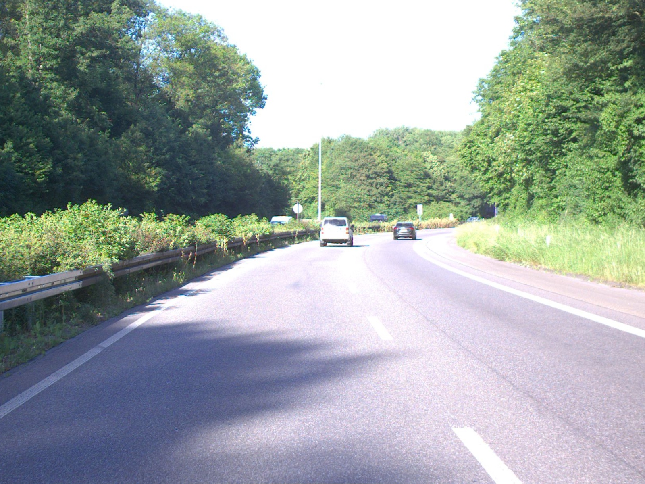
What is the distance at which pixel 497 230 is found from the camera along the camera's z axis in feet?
234

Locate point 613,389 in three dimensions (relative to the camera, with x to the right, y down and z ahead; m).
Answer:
(2.70, 1.36, 12.89)

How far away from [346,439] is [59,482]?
2.39 m

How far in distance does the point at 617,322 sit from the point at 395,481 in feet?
44.8

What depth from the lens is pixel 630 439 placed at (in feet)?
32.2

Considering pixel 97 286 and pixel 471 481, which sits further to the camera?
pixel 97 286

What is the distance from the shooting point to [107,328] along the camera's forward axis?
63.1 ft

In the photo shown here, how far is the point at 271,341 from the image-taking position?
690 inches

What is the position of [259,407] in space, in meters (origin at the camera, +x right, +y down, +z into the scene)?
(-0.52, 1.35, 11.33)

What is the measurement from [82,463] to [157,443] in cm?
86

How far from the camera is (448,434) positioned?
32.6 ft

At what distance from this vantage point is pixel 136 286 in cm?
2795

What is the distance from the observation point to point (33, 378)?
13256 millimetres

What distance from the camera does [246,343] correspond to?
1724 centimetres

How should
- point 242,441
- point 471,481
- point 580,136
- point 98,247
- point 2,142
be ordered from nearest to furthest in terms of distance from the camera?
point 471,481, point 242,441, point 98,247, point 580,136, point 2,142

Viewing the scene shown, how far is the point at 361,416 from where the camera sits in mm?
10893

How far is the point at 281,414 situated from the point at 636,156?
1551 inches

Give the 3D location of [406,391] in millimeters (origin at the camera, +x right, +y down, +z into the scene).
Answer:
(770, 1347, 12591)

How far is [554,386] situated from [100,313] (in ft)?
28.6

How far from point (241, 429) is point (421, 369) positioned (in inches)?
180

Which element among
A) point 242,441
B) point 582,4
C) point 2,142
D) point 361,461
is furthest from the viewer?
point 2,142

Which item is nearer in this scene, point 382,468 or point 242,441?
point 382,468

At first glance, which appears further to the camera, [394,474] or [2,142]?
[2,142]
